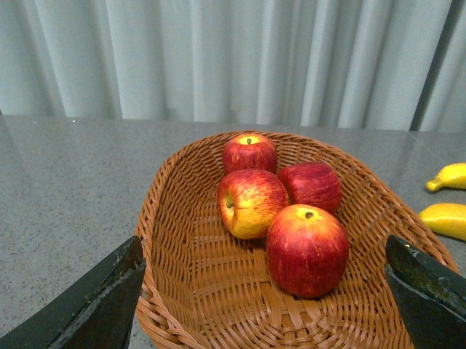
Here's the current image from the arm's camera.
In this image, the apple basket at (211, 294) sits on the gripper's left.
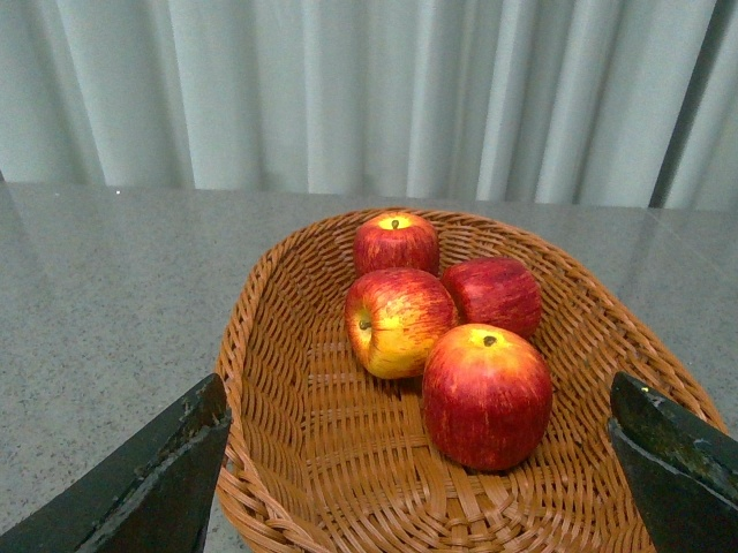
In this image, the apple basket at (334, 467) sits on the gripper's left.
